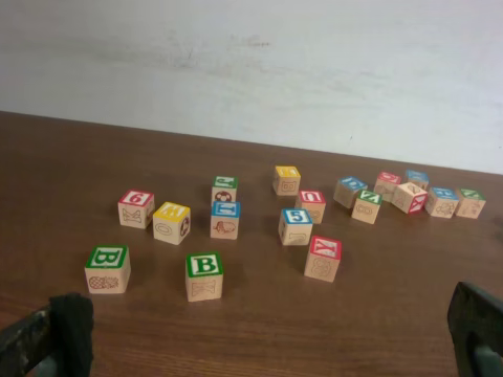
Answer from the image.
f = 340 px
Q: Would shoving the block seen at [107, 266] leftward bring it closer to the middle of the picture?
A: no
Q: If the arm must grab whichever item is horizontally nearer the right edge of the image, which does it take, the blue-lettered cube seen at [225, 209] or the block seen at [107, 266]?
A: the blue-lettered cube
